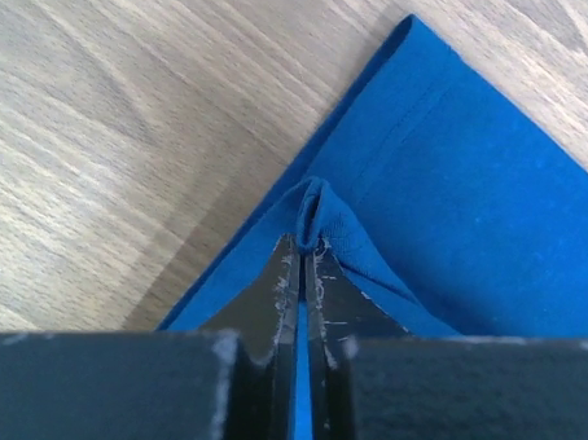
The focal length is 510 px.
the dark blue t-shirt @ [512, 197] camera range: 21 cm
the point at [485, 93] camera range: 19 cm
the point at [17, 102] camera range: 17 cm
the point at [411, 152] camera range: 19 cm
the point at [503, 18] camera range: 20 cm
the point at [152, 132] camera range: 18 cm
